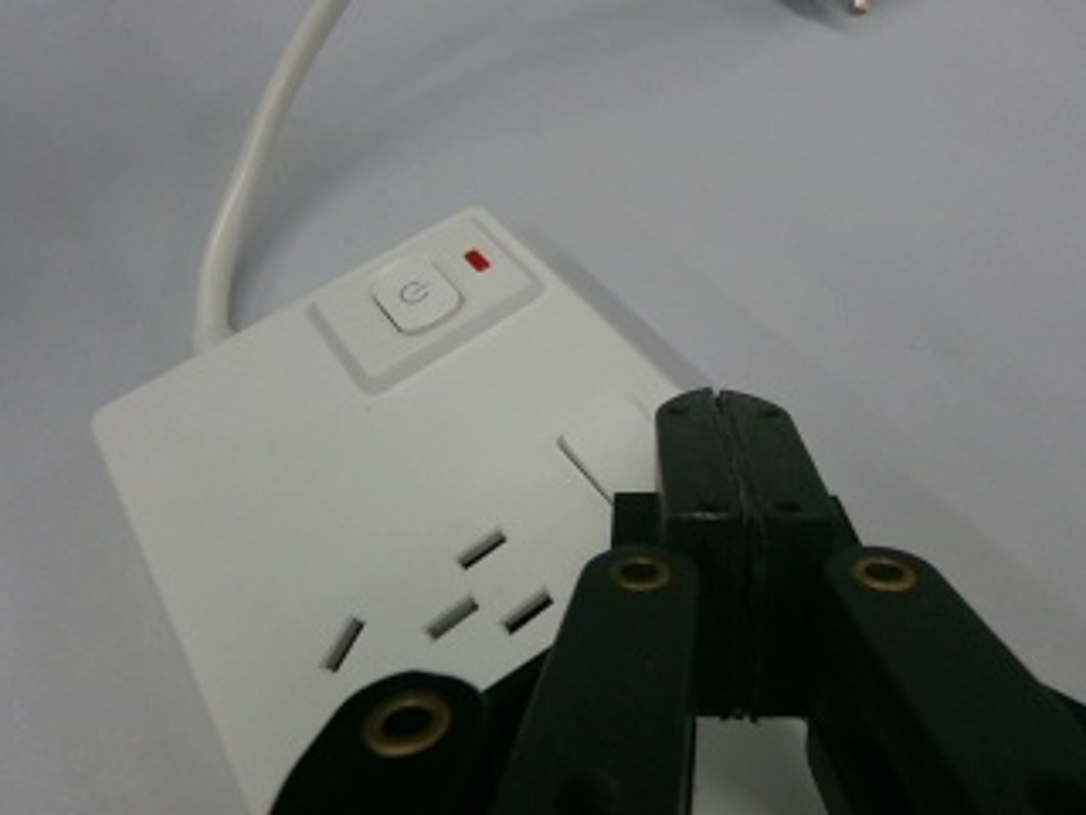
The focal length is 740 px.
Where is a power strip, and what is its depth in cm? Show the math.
Location: (303, 511)
Edge pixels: (172, 614), (638, 357)
Span in the image = √((638 − 172)² + (614 − 357)²) = 532 px
Physical span ≈ 8.2 cm
Distance = focal length × physical span / span in the image = 740 × 8.2 / 532 = 11.4 cm
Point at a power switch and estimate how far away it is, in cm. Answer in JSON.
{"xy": [415, 300], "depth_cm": 13.7}
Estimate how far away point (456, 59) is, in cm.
23.2
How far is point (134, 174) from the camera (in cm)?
21.0
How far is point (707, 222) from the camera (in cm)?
18.3
